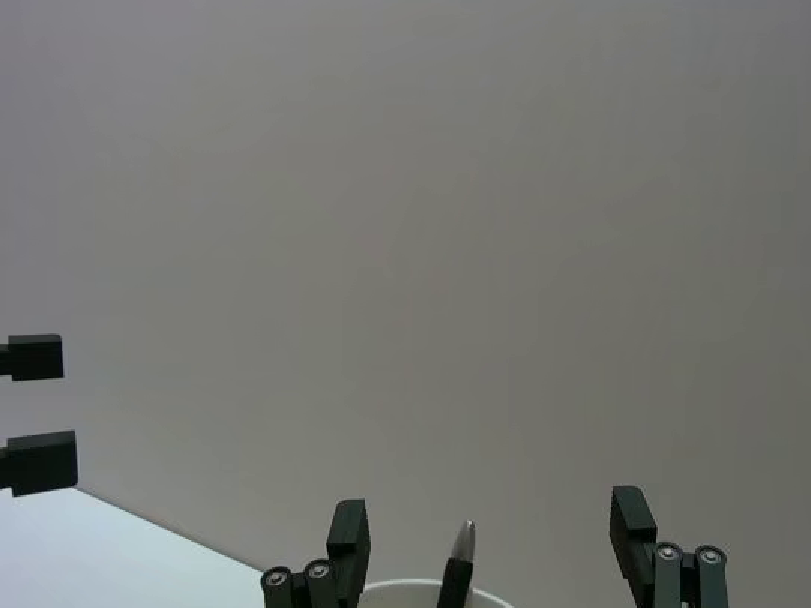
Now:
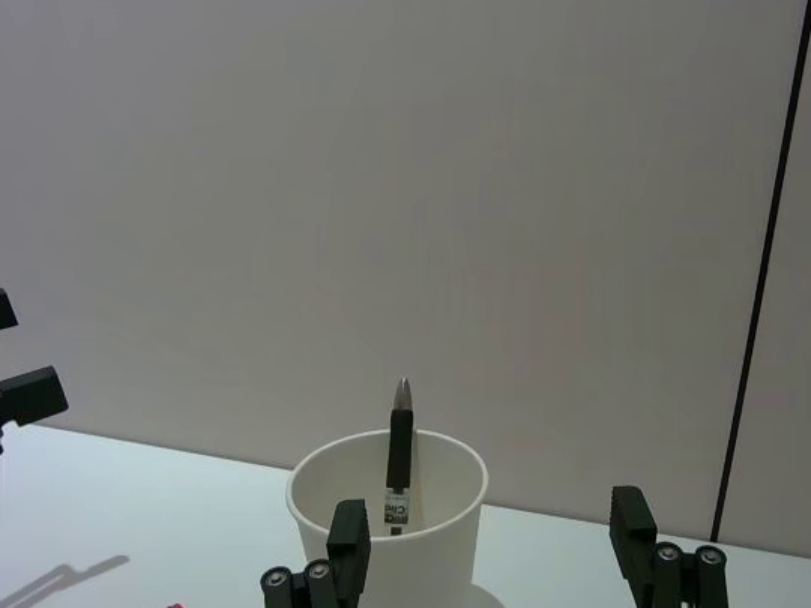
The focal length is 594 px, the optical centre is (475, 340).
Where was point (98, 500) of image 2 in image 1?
[95, 585]
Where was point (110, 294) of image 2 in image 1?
[175, 362]
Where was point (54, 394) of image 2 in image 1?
[67, 464]
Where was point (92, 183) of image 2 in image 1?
[189, 250]
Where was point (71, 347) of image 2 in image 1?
[122, 409]
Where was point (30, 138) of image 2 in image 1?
[146, 200]
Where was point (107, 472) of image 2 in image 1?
[116, 552]
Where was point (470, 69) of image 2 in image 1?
[599, 192]
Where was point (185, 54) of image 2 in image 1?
[310, 141]
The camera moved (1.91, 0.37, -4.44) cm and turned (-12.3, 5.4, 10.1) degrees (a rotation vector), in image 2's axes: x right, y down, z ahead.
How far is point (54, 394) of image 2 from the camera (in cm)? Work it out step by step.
In image 1: (67, 464)
Lens distortion: small
Corrected for the turn = (67, 464) rotated by (12.3, -5.4, -10.1) degrees = (14, 416)
Shift in x = 14 − 54 = -40 px
Pixels from centre = 14 − 475 = -461 px
Depth = (focal length × move right − pixels from centre × move ahead) ÷ shift = (594 × 1.91 − (-461) × (-4.44)) ÷ (-40) = (1134.54 − 2046.84) ÷ (-40) = -912.3 ÷ (-40) = 22.8 cm
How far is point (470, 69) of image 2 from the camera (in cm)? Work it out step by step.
In image 1: (599, 192)
Lens distortion: small
Corrected for the turn = (599, 192) rotated by (12.3, -5.4, -10.1) degrees = (508, 34)
Shift in x = 508 − 470 = 38 px
Pixels from centre = 508 − 475 = 33 px
Depth = (focal length × move right − pixels from centre × move ahead) ÷ shift = (594 × 1.91 − 33 × (-4.44)) ÷ 38 = (1134.54 − (-146.52)) ÷ 38 = 1281.06 ÷ 38 = 33.7 cm
